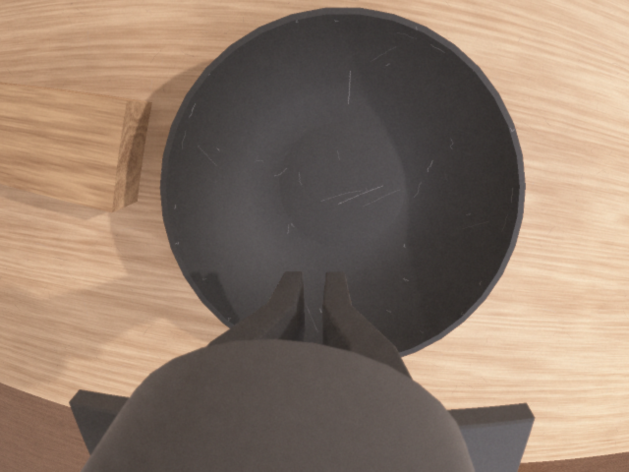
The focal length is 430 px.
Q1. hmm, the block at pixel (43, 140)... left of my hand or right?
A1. left

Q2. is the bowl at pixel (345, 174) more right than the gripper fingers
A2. yes

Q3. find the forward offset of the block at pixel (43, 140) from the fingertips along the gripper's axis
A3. ~5.0 cm

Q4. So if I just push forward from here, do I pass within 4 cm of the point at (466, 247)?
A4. no

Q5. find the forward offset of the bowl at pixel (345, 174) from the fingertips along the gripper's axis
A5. ~7.8 cm

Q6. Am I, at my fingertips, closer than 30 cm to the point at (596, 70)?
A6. yes

